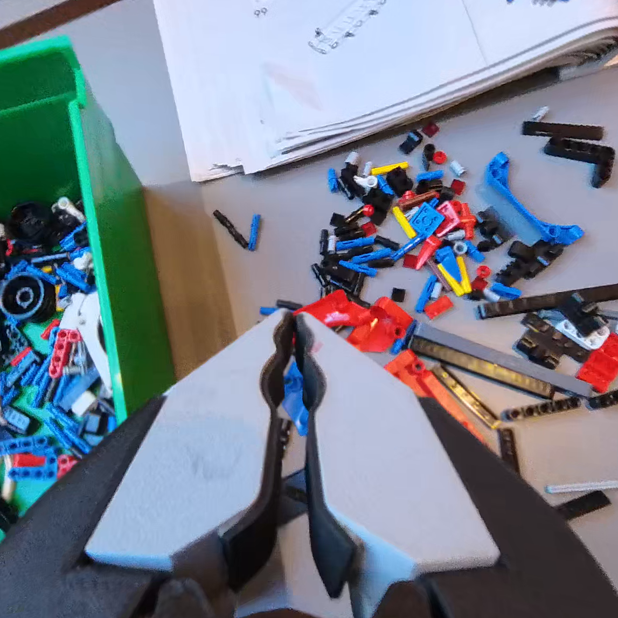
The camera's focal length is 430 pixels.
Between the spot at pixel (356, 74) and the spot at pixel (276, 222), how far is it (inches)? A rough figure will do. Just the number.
4
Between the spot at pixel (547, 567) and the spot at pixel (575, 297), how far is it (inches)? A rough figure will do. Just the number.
9
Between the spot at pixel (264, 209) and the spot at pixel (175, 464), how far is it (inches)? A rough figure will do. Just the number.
10
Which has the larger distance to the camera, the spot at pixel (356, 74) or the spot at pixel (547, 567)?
spot at pixel (356, 74)
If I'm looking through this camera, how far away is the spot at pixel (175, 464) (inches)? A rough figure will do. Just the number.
3
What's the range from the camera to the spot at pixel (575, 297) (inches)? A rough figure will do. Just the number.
10
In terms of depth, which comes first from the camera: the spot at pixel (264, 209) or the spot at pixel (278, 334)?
spot at pixel (278, 334)
